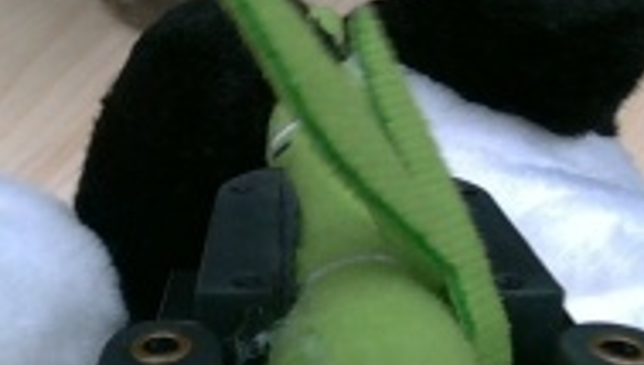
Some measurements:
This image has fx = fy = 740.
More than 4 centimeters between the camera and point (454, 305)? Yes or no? yes
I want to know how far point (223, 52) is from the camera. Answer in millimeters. 122 millimeters
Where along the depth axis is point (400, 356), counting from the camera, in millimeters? 66 millimeters
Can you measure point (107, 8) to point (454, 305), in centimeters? 23.4 centimeters
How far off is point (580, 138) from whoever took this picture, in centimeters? 14.6 centimeters
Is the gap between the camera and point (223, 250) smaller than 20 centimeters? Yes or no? yes
